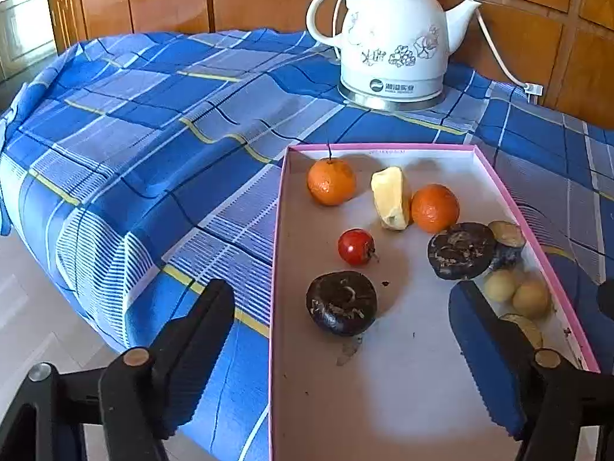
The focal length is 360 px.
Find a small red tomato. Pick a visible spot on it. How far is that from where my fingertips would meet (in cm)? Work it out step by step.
Where the fingertips would meet: at (339, 281), depth: about 13.1 cm
Small red tomato: at (354, 245), depth: about 24.6 cm
Ahead = object depth - fingertip depth = 24.6 - 13.1 = 11.5 cm
Right of the fingertips: about 1.0 cm
Down from the fingertips: about 0.5 cm
Straight-line distance = sqrt(ahead^2 + right^2 + down^2) = sqrt(11.5^2 + 1.0^2 + 0.5^2) = 11.6 cm
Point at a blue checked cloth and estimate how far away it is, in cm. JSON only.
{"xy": [133, 166], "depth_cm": 32.7}
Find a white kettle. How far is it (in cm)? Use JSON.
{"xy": [396, 41], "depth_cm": 41.1}
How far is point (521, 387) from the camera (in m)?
0.064
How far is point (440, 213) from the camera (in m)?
0.265
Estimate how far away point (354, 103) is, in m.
0.475
